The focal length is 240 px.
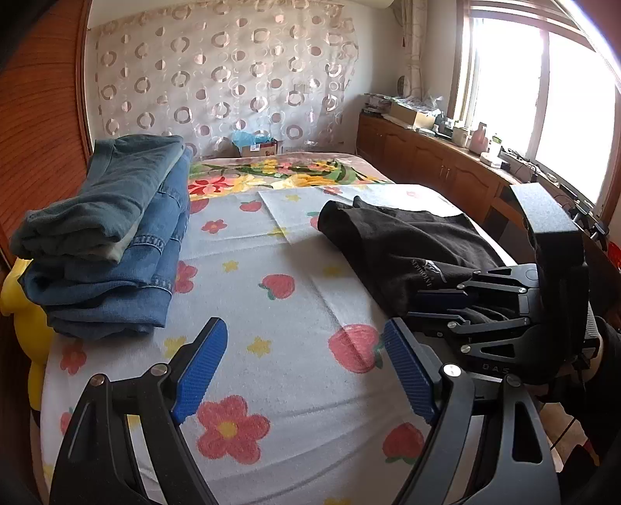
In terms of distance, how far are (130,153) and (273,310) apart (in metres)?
0.252

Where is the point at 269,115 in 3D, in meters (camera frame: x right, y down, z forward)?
(-0.279, -1.180, 1.667)

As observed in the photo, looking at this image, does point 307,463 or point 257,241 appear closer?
point 307,463

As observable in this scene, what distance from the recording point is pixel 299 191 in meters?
0.393

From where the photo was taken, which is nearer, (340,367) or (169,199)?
(340,367)

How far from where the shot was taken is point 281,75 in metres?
1.463

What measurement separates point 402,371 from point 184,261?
0.244m

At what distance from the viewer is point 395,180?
172.0 centimetres

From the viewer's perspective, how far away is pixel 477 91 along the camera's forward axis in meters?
1.114

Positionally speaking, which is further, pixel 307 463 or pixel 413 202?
pixel 413 202

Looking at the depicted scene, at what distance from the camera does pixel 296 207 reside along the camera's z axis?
34.8cm

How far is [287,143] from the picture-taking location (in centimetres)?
185.5

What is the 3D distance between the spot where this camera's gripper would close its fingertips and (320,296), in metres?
0.096

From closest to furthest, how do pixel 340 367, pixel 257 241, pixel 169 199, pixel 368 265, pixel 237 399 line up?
pixel 237 399 < pixel 340 367 < pixel 169 199 < pixel 368 265 < pixel 257 241

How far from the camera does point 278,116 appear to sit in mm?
1691

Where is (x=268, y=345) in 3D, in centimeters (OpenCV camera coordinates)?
(-2.9, 6.7, 18.4)

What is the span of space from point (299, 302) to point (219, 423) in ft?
0.418

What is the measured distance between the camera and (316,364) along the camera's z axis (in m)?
0.174

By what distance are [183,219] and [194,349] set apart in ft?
0.729

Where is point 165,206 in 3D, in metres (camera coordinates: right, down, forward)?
(-0.135, -0.053, 0.200)

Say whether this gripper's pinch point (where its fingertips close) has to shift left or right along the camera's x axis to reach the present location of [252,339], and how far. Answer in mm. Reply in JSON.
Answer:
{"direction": "left", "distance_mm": 42}

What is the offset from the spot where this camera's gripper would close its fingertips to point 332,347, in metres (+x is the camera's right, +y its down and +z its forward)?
(0.022, 0.035, 0.055)

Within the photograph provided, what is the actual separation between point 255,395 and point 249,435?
0.031 m

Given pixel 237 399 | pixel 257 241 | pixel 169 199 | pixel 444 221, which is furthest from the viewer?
pixel 444 221

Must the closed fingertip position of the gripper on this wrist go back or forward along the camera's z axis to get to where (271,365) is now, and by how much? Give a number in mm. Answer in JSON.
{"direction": "forward", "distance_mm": 40}

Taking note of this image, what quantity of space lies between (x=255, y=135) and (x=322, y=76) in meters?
0.759
